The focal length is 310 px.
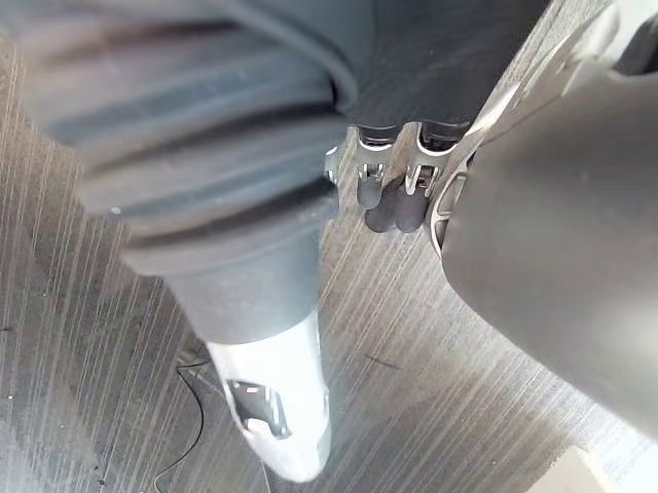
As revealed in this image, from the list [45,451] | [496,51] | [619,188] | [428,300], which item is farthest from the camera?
[45,451]

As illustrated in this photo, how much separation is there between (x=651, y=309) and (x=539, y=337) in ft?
0.157

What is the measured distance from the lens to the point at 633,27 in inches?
4.69

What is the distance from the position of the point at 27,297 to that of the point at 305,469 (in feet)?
3.244

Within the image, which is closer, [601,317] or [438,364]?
[601,317]

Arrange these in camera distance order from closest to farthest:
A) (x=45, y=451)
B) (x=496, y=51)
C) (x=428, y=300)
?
(x=496, y=51), (x=428, y=300), (x=45, y=451)

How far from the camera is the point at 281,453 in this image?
0.279 feet

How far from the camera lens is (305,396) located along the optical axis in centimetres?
6.4

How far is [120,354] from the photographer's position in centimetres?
76.7

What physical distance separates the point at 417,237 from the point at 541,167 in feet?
1.568

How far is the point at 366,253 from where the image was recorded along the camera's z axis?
2.057 ft

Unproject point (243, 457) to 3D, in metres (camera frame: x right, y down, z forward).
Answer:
(-0.203, 0.515, 0.796)

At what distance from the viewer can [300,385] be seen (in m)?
0.062

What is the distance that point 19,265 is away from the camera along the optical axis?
29.18 inches

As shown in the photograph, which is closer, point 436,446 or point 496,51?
point 496,51

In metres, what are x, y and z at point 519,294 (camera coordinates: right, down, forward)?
(0.093, 0.017, 0.145)

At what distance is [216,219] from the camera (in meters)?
0.041

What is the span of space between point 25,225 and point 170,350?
44.4cm

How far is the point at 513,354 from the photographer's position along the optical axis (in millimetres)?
644

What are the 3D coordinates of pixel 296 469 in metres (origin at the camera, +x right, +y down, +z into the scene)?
(-0.007, 0.063, 0.092)

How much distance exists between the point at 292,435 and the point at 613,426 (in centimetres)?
93.3

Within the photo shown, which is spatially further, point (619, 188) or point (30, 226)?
point (30, 226)

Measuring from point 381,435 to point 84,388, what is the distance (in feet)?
2.531
